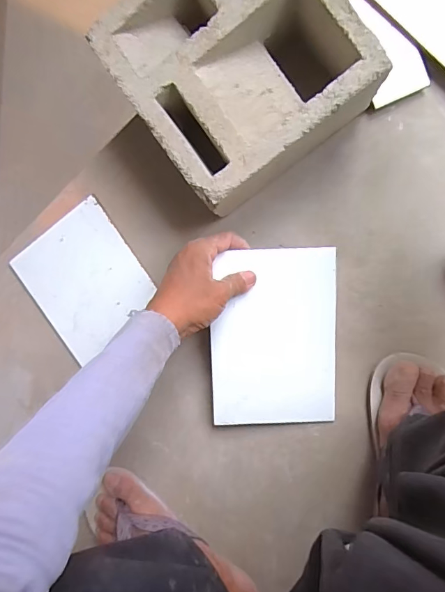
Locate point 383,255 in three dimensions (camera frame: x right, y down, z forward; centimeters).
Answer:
(17.4, -4.4, 44.3)

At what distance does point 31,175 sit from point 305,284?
0.487 m

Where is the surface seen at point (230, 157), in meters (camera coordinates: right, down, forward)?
(0.007, -0.123, 0.362)

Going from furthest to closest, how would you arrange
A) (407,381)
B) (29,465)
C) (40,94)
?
(40,94) → (407,381) → (29,465)

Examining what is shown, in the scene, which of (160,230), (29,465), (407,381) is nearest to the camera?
(29,465)

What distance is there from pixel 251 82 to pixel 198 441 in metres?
0.397

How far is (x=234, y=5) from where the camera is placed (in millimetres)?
346

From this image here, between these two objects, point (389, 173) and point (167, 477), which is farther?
point (167, 477)

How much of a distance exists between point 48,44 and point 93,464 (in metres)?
0.611

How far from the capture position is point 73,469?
0.269 meters

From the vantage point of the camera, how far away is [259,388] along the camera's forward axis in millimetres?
463

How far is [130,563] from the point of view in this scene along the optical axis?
1.328 feet

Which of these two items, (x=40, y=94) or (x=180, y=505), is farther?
(x=40, y=94)

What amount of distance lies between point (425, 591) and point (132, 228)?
43.0 centimetres

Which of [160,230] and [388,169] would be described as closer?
[388,169]

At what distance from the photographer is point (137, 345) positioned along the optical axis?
0.323m

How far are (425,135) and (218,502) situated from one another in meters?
0.476

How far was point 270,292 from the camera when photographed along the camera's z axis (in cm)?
43.5

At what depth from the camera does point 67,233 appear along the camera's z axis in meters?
0.492

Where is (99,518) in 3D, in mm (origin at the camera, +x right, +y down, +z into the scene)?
(-153, 278, 508)

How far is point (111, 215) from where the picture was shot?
0.484 metres

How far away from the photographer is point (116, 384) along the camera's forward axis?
0.306 m

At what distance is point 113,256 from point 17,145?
1.038ft
